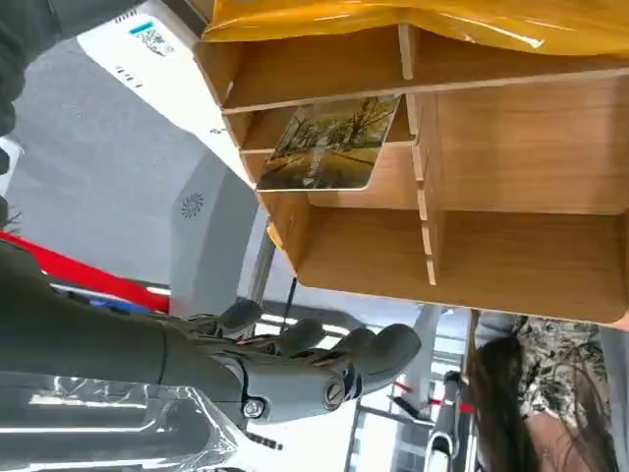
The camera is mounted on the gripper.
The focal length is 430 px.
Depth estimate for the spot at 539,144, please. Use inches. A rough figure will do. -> 9 in
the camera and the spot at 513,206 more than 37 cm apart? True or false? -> false
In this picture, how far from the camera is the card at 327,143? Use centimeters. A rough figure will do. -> 19 cm
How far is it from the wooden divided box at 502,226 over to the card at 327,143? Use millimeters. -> 136 mm
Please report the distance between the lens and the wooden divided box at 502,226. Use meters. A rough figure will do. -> 0.26 m
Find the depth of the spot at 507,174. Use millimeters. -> 246 mm
